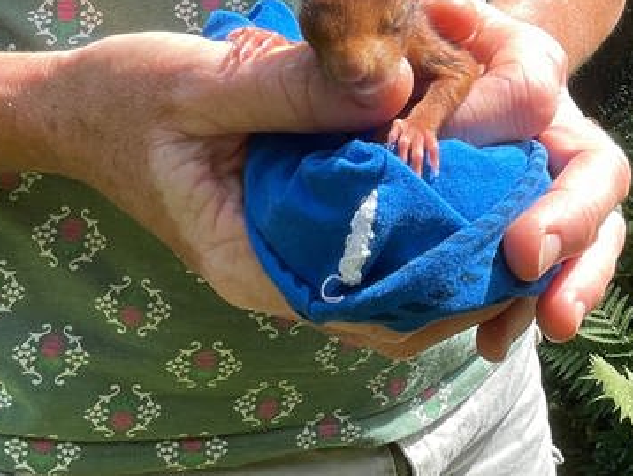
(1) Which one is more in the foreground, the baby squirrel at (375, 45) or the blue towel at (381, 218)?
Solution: The blue towel is closer to the camera.
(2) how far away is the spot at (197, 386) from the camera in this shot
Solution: Around 0.638 meters.
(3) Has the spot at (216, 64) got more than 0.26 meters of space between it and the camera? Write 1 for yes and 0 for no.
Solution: 1
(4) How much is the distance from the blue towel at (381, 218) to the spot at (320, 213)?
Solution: approx 0.022 meters
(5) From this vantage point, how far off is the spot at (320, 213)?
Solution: Approximately 0.543 meters.
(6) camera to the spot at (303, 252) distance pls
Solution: I'd say 0.542 meters.
